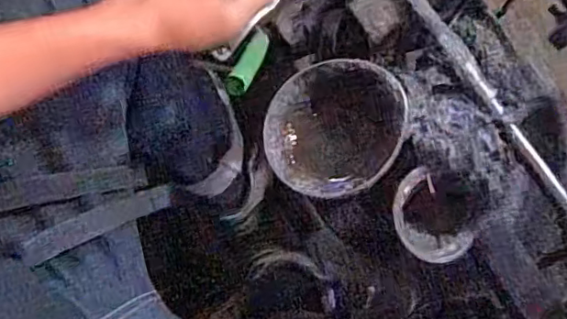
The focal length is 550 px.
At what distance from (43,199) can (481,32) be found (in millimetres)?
466

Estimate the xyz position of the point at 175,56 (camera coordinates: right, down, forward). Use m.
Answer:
(-0.124, -0.119, 0.636)

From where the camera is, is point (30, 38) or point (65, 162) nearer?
point (30, 38)

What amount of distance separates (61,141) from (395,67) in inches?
12.03

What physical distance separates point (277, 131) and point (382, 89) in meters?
0.10

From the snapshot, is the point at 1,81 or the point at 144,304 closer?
the point at 1,81

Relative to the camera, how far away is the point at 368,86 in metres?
0.48

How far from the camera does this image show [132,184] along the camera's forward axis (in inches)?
21.20

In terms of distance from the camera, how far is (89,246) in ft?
1.60

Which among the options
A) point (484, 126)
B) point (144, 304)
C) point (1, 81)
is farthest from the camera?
point (144, 304)

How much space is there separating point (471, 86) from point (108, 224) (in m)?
0.34

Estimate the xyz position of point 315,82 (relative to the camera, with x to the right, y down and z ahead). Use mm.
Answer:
(28, -68, 493)

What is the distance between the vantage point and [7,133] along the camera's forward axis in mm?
473

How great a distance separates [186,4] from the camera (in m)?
0.41

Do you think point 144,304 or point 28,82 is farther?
point 144,304

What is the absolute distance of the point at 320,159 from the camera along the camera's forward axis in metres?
0.51

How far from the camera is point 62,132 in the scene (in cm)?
50.0

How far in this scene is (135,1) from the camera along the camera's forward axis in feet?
1.36

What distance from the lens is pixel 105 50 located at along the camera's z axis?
0.42 meters

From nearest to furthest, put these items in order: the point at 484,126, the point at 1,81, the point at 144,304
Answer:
the point at 1,81, the point at 484,126, the point at 144,304

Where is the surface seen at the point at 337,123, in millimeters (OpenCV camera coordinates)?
(48, -33, 499)

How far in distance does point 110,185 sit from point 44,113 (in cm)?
8.7

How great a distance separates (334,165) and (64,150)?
9.64 inches
